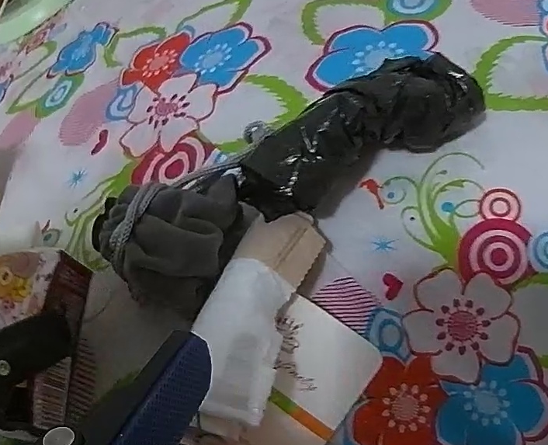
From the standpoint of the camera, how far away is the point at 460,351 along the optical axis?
0.147 meters

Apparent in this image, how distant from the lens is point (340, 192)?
0.667ft

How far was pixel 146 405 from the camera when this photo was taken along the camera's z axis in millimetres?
88

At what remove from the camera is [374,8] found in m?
0.284

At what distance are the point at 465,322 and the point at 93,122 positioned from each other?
0.873 ft

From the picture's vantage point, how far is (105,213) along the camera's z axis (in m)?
0.198

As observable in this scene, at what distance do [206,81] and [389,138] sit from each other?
0.147 m

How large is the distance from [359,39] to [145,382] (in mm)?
236

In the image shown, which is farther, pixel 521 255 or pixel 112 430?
pixel 521 255

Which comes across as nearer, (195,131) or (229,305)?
(229,305)

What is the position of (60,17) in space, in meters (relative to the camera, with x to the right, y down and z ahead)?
(-0.268, -0.228, 0.490)

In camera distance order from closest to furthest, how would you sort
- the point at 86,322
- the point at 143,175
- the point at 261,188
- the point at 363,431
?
the point at 363,431
the point at 261,188
the point at 86,322
the point at 143,175

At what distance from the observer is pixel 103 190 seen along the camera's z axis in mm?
261

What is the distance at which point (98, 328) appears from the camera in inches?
8.11

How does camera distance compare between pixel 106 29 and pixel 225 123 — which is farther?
pixel 106 29

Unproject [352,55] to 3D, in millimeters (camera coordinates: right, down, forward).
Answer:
(42, -95, 259)

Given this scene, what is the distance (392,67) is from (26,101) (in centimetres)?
33.3

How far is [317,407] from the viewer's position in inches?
5.96

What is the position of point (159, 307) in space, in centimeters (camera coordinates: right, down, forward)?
(-5.0, 3.6, 20.0)

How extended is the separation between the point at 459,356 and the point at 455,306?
0.019m

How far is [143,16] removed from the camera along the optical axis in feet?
1.291

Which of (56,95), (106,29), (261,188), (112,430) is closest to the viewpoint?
(112,430)

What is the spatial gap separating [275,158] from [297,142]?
11 millimetres
